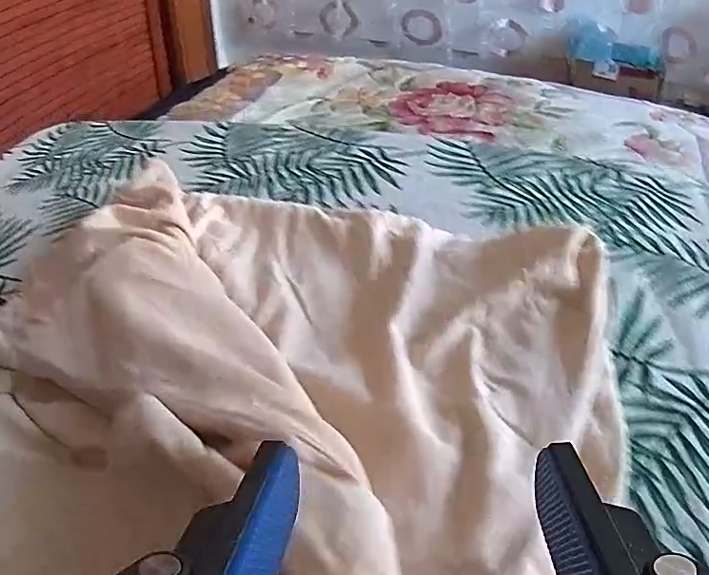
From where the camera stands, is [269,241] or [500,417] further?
[269,241]

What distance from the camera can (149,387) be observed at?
0.769ft

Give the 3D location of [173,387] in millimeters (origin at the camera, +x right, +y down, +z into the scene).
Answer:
(-74, 40, 232)

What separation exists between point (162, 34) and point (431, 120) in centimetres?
71.9

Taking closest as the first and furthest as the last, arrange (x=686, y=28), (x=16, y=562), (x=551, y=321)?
(x=16, y=562) → (x=551, y=321) → (x=686, y=28)

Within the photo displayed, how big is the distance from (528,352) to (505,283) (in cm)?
4.6

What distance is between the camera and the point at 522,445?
231 mm

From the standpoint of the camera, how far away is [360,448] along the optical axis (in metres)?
0.240

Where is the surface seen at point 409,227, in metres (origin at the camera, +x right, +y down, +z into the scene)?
(0.034, -0.037, 0.363)

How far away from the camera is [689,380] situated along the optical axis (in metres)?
0.274

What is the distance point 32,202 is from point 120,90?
0.948m

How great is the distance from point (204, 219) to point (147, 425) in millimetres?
204

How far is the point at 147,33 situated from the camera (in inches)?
51.63

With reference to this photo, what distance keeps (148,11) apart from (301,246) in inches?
48.13

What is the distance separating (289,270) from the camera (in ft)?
1.157

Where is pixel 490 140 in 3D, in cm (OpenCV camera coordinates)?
(26.9, -29.8, 114.9)

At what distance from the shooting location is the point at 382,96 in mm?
1323

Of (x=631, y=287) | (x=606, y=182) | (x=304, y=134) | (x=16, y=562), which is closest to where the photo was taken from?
(x=16, y=562)

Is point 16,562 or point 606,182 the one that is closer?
point 16,562

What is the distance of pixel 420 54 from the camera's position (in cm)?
209.8

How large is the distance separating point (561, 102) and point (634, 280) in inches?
42.89

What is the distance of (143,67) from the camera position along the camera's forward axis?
4.353 feet

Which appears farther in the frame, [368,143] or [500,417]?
[368,143]
